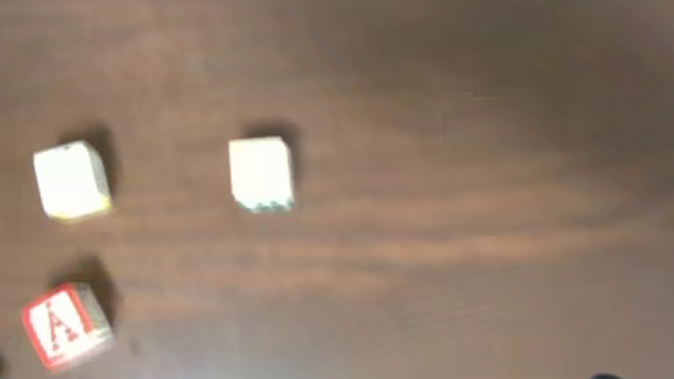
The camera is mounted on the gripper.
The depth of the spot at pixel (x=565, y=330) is 0.335 m.
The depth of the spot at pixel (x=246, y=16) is 0.358 m.
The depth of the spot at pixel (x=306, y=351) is 0.321 m.
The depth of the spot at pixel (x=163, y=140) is 0.338 m.
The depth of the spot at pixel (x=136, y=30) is 0.350 m.
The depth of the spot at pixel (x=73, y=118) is 0.336 m.
